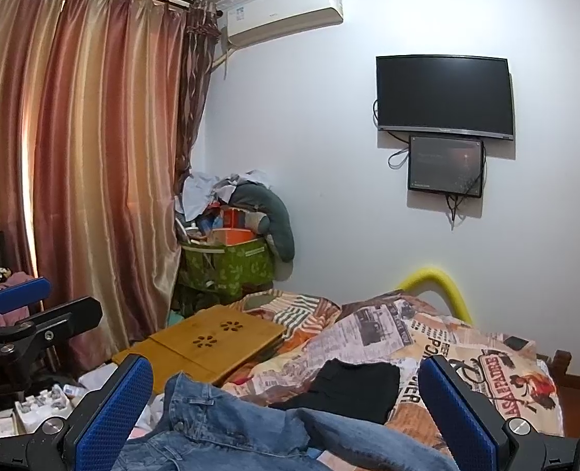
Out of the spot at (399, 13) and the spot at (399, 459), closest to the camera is the spot at (399, 459).
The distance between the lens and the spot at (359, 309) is 1.02 m.
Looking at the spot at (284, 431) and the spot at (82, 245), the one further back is the spot at (82, 245).
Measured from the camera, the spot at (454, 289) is 1.54 m away.
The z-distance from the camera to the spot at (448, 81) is 1.36 m.
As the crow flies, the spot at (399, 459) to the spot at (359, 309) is 0.66 m.
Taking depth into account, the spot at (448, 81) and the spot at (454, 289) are 1.11 m apart.
